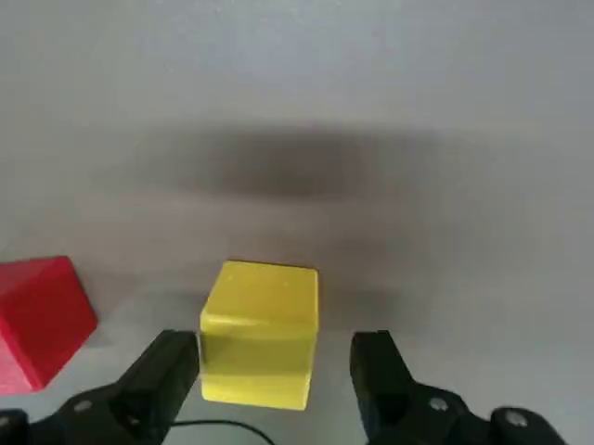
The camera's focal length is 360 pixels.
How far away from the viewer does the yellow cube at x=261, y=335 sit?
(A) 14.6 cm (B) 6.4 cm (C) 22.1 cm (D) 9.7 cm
A

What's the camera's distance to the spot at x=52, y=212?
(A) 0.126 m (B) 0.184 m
B

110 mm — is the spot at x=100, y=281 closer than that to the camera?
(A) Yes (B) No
B

